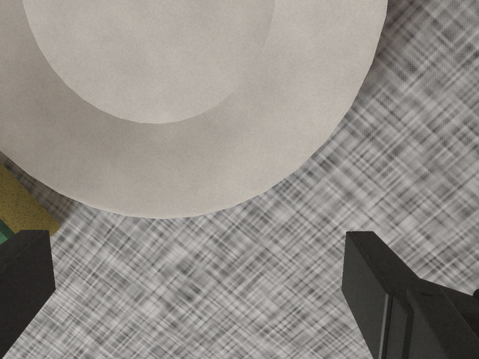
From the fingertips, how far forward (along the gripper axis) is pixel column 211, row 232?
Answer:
0.114 metres
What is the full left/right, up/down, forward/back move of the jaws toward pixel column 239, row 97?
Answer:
Right: 0.013 metres, then up: 0.039 metres, then forward: 0.100 metres
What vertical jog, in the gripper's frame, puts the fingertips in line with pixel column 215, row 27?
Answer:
Up: 0.072 metres
